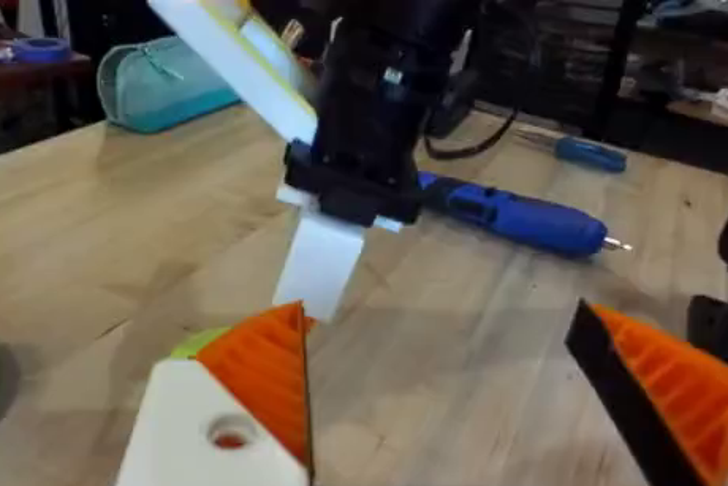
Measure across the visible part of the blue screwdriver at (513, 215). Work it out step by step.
Physical size ≈ 4.7 cm
Edges: (506, 240), (519, 194)
Apparent size = √((519 − 506)² + (240 − 194)²) = 48 px
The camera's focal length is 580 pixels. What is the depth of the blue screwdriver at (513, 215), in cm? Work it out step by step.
Distance from the camera = focal length × physical size / apparent size = 580 × 4.7 / 48 = 56.8 cm
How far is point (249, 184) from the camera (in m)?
0.645
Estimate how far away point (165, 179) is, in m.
0.633
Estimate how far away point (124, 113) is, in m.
0.720
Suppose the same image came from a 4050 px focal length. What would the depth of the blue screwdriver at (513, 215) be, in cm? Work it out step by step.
Distance from the camera = focal length × physical size / apparent size = 4050 × 4.7 / 48 = 396.6 cm
